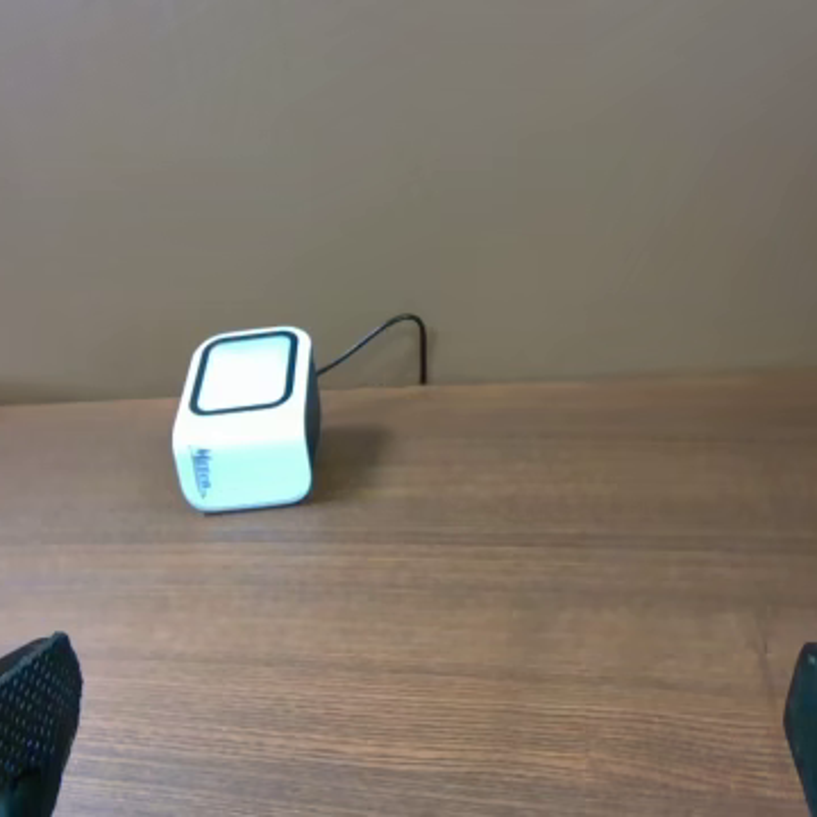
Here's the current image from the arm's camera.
the white barcode scanner offset left or right - 12.4 cm left
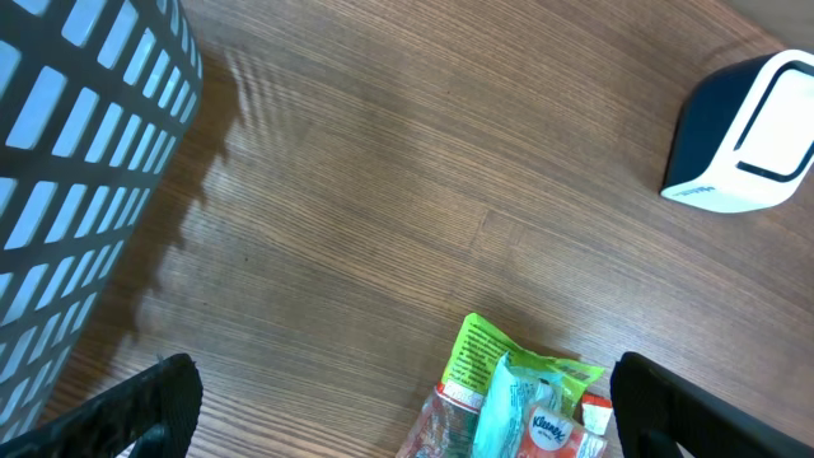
the white barcode scanner offset left or right - 26.8 cm right
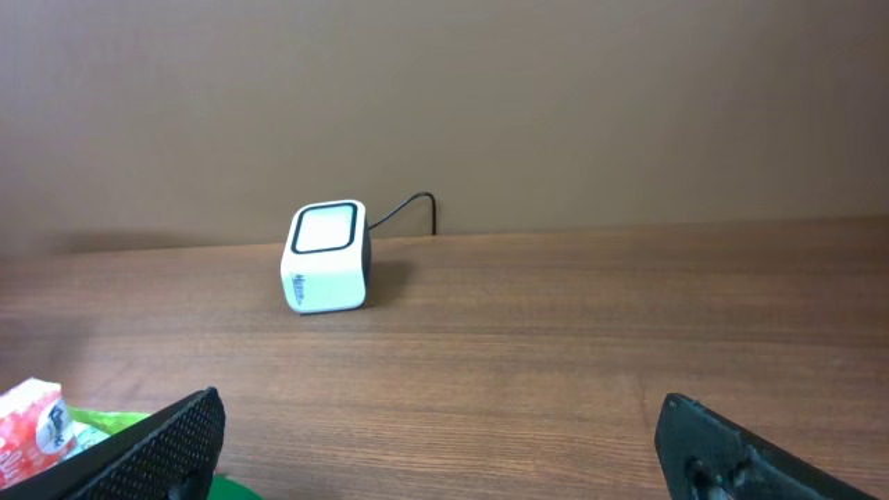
the white barcode scanner offset left or right - 12.4 cm left
